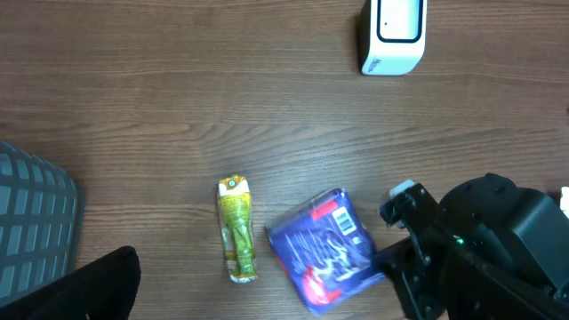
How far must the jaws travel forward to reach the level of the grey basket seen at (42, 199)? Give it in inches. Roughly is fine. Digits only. 8
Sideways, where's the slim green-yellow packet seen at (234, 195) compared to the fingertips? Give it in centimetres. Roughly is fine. left: 7
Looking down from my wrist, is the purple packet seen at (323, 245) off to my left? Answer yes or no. No
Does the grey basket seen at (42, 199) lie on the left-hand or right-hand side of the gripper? left
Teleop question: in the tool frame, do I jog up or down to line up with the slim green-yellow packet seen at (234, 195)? down
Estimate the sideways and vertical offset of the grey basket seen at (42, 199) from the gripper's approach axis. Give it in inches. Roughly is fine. left: 11; down: 4
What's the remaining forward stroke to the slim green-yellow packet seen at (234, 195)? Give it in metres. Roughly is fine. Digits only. 0.25
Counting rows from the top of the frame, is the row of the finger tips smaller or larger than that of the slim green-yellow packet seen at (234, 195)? Larger
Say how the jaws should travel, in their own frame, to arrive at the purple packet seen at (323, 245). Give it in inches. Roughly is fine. right: 2; down: 8; forward: 9
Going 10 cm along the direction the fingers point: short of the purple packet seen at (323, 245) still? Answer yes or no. Yes
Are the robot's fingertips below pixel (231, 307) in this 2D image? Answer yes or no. No
